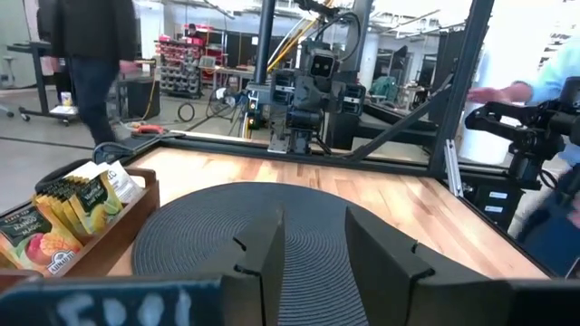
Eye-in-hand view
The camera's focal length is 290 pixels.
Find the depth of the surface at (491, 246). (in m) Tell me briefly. Somewhere near 0.367 m.
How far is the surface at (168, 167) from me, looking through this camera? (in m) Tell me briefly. Estimated at 0.462 m.
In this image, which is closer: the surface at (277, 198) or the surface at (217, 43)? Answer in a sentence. It looks like the surface at (277, 198) is nearer.
